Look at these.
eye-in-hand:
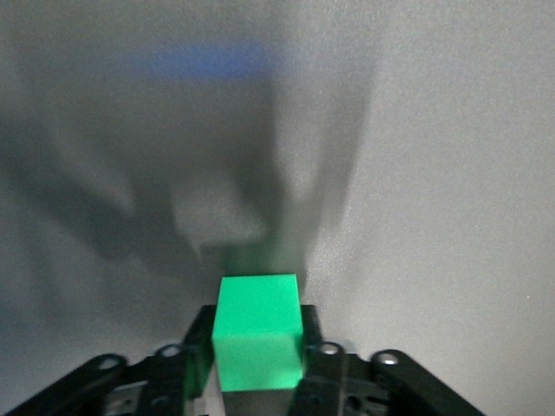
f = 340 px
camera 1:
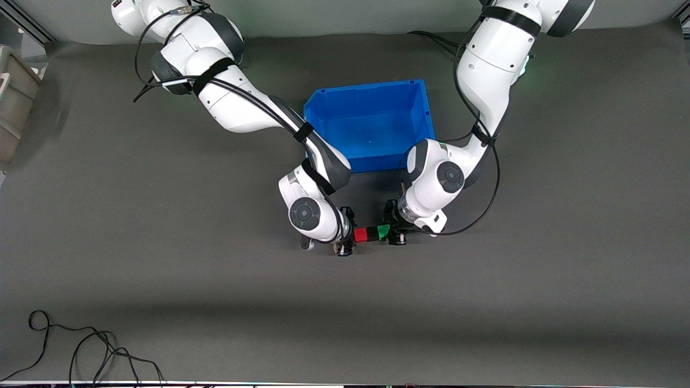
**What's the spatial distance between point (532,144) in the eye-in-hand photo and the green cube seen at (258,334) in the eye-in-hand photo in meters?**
0.134

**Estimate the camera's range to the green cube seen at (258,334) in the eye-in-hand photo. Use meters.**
0.125

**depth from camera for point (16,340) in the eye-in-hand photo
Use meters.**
0.173

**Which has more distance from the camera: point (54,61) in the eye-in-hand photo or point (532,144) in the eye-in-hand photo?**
point (532,144) in the eye-in-hand photo

